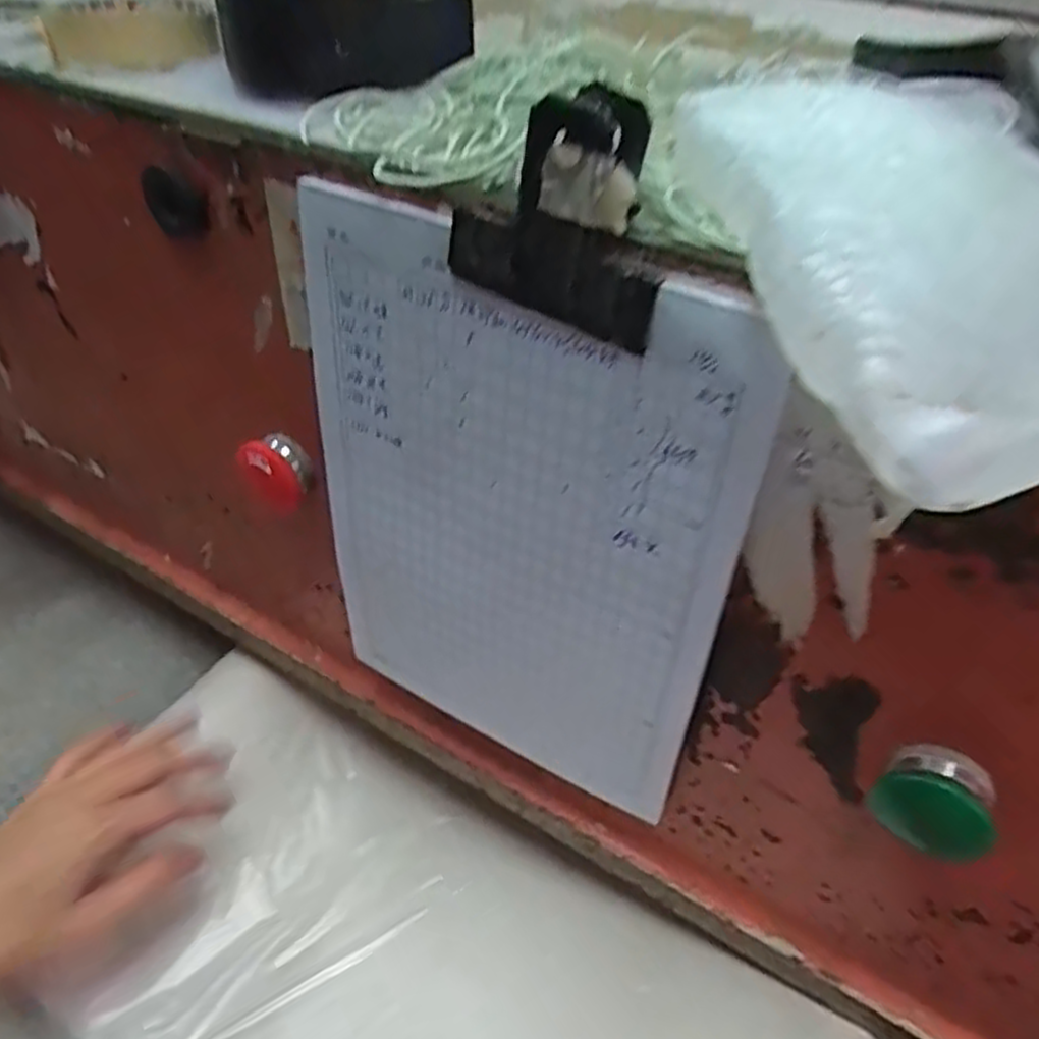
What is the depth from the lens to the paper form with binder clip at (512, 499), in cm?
33.2
